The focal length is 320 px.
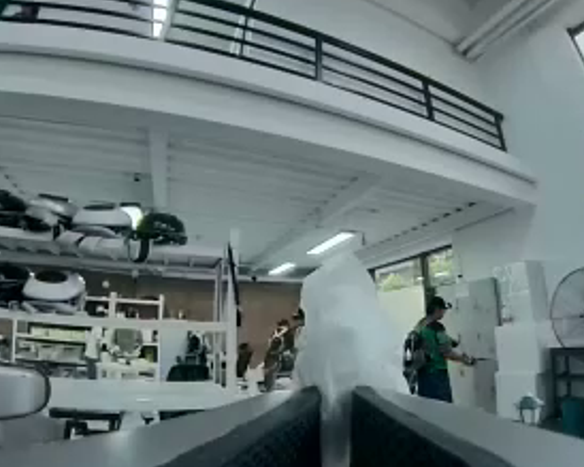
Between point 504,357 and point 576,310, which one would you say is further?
point 504,357

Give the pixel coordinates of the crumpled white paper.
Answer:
(344, 333)

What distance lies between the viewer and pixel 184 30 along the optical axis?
7.915 feet

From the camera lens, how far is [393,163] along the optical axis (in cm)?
247.1

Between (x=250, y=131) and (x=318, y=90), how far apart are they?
0.60 meters

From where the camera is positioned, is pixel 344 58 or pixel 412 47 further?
pixel 412 47

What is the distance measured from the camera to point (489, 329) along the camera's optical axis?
3138mm

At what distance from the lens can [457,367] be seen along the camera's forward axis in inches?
135.39

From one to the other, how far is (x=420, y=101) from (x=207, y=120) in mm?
2345

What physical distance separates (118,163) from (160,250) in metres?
1.83

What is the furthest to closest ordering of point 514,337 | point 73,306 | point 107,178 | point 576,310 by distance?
point 107,178
point 514,337
point 576,310
point 73,306

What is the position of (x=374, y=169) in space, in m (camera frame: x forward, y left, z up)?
(2.599, -0.677, 0.539)

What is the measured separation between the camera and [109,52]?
1.77m

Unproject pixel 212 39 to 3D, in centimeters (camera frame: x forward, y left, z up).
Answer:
(250.4, 71.2, 162.7)

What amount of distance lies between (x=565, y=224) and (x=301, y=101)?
305.4 cm

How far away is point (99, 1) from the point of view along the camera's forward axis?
2229 mm

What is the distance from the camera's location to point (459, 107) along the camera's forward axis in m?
3.30

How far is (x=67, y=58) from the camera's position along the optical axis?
1757 millimetres
